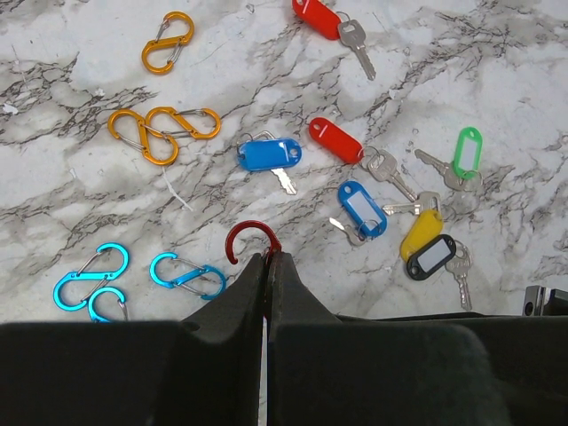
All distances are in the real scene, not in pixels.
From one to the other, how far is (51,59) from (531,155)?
0.396m

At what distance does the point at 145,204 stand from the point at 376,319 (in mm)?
188

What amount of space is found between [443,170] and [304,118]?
0.126 m

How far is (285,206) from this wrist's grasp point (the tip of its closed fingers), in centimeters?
11.3

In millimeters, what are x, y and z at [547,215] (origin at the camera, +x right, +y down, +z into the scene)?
(235, -2, 312)

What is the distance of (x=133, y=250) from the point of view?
0.762ft

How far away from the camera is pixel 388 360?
3.1cm

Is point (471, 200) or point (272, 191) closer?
point (272, 191)

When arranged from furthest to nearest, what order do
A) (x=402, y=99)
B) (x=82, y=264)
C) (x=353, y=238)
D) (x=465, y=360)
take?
(x=402, y=99) → (x=353, y=238) → (x=82, y=264) → (x=465, y=360)

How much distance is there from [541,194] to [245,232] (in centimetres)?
27.1

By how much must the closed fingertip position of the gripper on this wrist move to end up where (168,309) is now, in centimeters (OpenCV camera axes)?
(-7.3, 4.3, 8.4)

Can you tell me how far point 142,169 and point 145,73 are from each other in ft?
0.233

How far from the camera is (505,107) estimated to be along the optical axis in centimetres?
31.5

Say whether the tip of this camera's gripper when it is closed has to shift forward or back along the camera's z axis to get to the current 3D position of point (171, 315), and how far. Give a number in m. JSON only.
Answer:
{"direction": "forward", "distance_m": 0.084}

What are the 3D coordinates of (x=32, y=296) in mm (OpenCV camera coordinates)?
(-160, 50, 216)

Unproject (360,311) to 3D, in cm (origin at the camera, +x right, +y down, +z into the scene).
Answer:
(5.5, 7.1, 26.2)

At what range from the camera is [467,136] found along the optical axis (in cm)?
30.0

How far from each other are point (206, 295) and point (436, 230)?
186 mm

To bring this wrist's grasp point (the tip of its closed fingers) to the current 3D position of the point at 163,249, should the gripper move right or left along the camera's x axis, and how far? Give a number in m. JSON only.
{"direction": "left", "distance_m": 0.077}

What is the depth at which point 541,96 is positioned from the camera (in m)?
0.327

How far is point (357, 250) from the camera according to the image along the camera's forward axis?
0.877ft

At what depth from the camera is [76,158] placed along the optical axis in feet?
0.758

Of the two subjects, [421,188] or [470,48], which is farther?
[470,48]

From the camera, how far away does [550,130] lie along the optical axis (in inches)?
12.77

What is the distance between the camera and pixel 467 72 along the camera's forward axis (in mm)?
310

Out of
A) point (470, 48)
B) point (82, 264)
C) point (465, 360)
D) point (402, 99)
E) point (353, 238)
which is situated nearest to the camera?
point (465, 360)

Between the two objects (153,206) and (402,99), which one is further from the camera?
(402,99)
